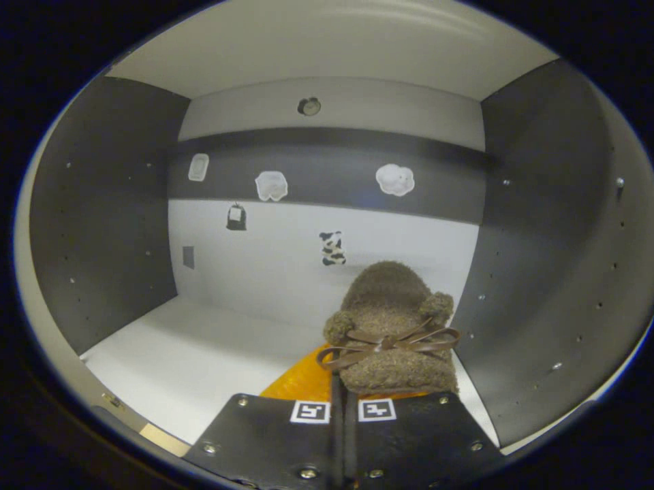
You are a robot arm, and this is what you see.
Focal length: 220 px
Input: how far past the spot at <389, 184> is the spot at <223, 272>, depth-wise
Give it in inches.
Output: 2.5 inches.
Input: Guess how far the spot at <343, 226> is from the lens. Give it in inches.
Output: 11.2 inches.
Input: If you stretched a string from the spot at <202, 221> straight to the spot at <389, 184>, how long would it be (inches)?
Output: 11.2 inches.
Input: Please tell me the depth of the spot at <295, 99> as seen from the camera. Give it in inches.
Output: 9.7 inches.
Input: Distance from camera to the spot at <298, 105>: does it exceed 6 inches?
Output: Yes.
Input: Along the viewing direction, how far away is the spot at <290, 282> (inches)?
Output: 12.4 inches.
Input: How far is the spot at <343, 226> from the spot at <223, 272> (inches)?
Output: 8.3 inches.
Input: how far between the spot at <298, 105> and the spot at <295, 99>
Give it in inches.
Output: 0.6 inches.
